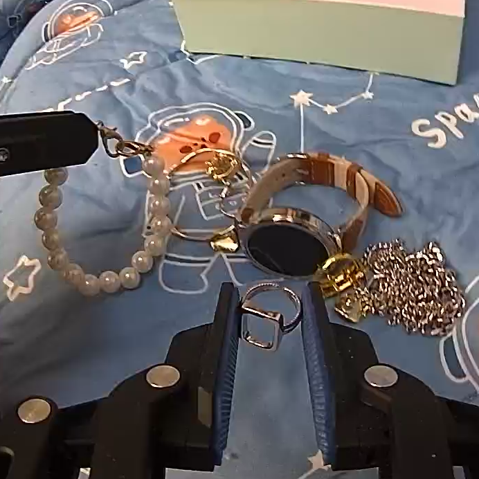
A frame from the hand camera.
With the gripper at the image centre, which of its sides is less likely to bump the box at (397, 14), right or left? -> Left.
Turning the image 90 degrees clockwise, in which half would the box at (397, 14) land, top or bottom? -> Bottom.
